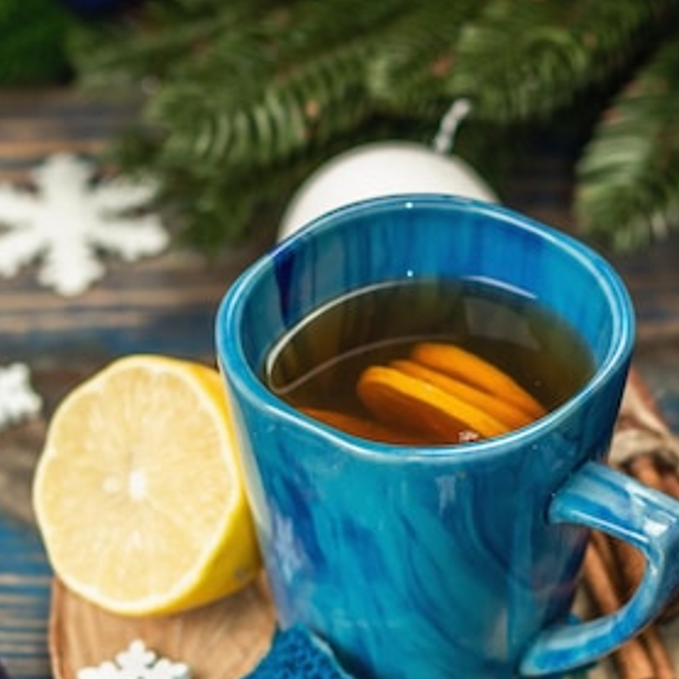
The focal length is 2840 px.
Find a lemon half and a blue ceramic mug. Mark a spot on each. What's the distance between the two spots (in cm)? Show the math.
Lemon half: at (145, 489), depth ~ 64.1 cm
Blue ceramic mug: at (462, 509), depth ~ 56.0 cm
Offset across the image ~ 6.8 cm
Depth offset = 64.1 - 56.0 = 8.1 cm
Total distance = sqrt(offset across the image**2 + depth offset**2) = sqrt(6.8**2 + 8.1**2) = 10.6 cm
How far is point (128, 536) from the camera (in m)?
0.638
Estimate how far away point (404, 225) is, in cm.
60.8
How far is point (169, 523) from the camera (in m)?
0.636
